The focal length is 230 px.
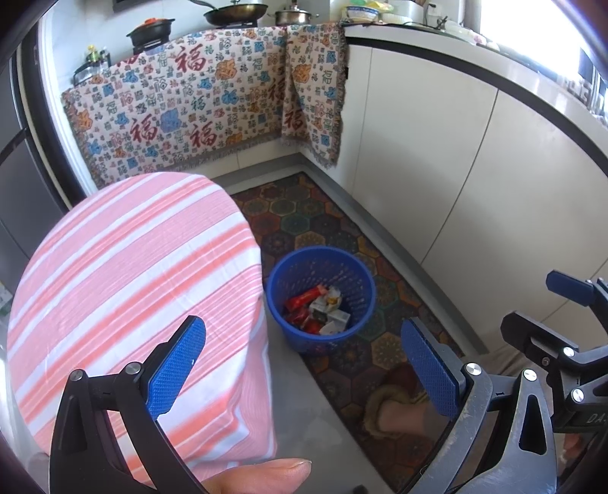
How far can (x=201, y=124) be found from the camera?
2.549ft

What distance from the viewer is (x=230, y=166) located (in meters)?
0.998

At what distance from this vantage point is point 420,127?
499 millimetres

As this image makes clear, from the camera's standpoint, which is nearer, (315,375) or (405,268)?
(315,375)

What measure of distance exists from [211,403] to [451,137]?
0.657 metres

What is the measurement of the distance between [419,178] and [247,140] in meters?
0.747

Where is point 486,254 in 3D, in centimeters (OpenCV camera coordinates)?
(42.8, 1.6, 41.4)

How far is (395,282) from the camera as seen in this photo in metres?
0.718

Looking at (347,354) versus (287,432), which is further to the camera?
(347,354)

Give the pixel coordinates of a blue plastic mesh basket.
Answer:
(321,300)

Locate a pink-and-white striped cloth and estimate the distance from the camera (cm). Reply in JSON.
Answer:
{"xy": [129, 289], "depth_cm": 24.1}

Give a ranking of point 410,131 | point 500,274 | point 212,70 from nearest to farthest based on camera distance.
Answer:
point 500,274
point 410,131
point 212,70

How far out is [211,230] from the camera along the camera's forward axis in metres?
0.306

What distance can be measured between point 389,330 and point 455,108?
0.619 meters

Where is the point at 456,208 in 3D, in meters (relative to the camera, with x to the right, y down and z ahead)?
(0.391, -0.099, 0.490)

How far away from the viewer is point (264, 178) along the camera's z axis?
1054 mm

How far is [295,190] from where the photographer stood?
1.062 metres

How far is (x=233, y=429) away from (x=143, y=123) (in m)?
0.956

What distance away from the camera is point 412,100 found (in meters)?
0.477
